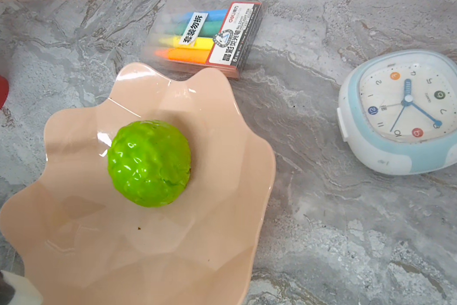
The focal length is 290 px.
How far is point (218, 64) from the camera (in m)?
0.33
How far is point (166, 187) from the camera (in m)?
0.26
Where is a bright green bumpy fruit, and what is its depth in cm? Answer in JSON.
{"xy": [150, 148], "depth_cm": 24.2}
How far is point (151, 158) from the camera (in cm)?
24.2
